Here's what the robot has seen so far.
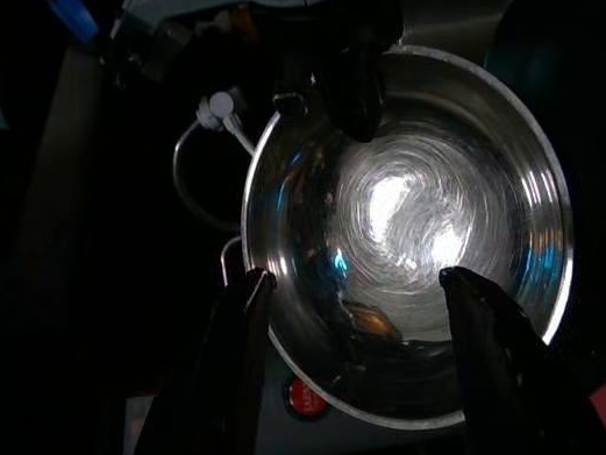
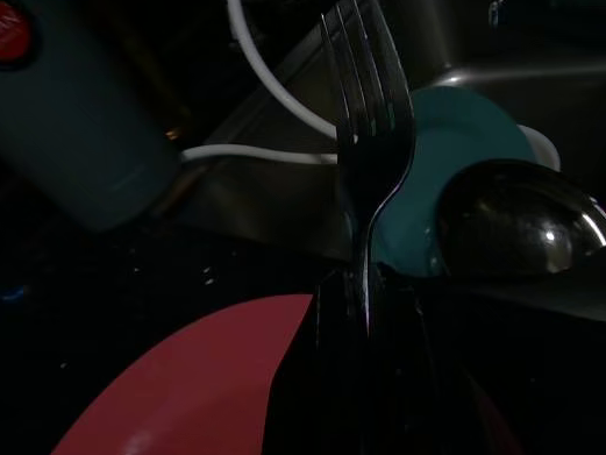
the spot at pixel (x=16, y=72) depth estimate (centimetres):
32.4
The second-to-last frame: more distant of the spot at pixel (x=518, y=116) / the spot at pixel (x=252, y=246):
spot at pixel (x=252, y=246)
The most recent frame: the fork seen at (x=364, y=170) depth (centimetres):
11.8
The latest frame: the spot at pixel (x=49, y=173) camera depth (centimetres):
36.7
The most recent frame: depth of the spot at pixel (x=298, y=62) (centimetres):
51.3
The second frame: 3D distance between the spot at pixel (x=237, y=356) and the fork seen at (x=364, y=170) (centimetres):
13.9
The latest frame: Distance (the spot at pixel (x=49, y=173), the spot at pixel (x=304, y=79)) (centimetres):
26.0
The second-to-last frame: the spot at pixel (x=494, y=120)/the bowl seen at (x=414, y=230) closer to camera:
spot at pixel (x=494, y=120)
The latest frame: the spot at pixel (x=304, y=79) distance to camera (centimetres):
49.5
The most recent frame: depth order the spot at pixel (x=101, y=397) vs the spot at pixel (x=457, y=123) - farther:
spot at pixel (x=457, y=123)
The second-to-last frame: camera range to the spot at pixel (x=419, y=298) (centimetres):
26.6
